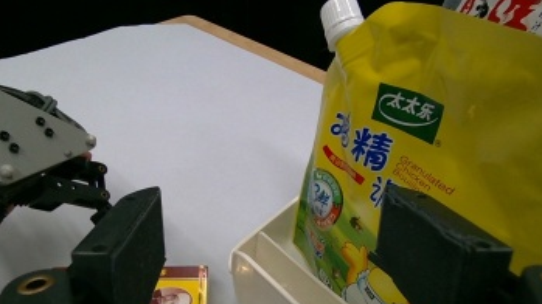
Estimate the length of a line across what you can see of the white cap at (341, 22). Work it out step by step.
True size ≈ 2.0 cm
Edges: (323, 27), (362, 17)
Size in pixels = √((362 - 323)² + (27 - 17)²) = 40 px
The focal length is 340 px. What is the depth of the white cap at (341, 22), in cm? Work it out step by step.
Distance = focal length · true size / size in pixels = 340 · 2.0 / 40 = 17.0 cm
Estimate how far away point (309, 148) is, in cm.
40.9
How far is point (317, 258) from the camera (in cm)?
24.6
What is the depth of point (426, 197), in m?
0.089
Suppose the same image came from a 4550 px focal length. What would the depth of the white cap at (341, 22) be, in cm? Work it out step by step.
Distance = focal length · true size / size in pixels = 4550 · 2.0 / 40 = 227.5 cm
